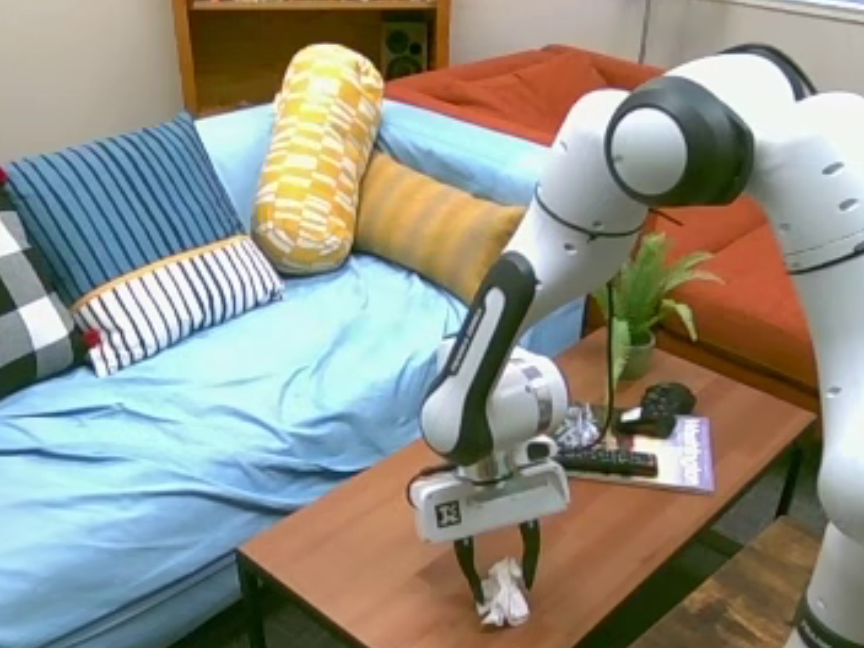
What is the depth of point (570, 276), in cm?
94.4
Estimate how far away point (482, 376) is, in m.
1.002
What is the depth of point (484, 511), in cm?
121.7
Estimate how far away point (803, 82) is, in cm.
84.1
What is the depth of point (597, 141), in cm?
87.4
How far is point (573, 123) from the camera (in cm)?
89.6
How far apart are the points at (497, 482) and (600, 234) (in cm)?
38.0
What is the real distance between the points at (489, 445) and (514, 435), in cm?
3.7
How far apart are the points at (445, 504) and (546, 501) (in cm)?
13.2
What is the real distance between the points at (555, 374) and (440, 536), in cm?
25.5
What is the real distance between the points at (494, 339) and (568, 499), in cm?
33.7
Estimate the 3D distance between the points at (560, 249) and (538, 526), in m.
0.431
